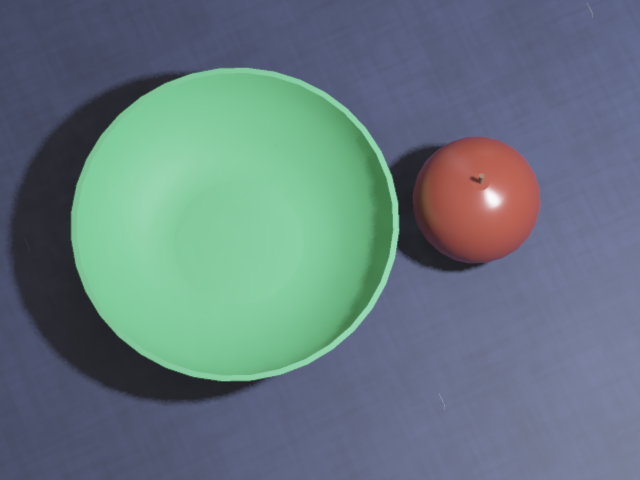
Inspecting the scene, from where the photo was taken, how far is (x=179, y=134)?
1.182 metres

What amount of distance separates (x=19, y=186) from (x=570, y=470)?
1.152 feet

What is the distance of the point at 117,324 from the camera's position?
1125 millimetres

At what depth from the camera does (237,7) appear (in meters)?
1.223

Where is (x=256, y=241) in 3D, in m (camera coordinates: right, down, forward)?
(-0.036, 0.001, 1.178)

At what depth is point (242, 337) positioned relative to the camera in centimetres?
115.6

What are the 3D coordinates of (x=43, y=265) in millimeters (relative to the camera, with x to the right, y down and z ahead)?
(-157, 14, 1178)

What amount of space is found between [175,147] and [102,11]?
0.102 m

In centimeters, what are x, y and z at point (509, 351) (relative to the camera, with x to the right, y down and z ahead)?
(10.6, 6.2, 116.3)

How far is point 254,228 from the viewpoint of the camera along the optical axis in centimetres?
118.0

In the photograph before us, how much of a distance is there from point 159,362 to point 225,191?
0.121m

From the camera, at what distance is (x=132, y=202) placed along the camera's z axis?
1.175 m

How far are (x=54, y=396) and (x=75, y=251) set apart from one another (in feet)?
0.279

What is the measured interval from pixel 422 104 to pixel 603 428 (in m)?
0.214

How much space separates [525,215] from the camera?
113.1 centimetres

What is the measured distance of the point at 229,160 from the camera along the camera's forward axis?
119.1cm

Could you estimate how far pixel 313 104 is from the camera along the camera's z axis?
45.98 inches

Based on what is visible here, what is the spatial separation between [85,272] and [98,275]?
14 millimetres
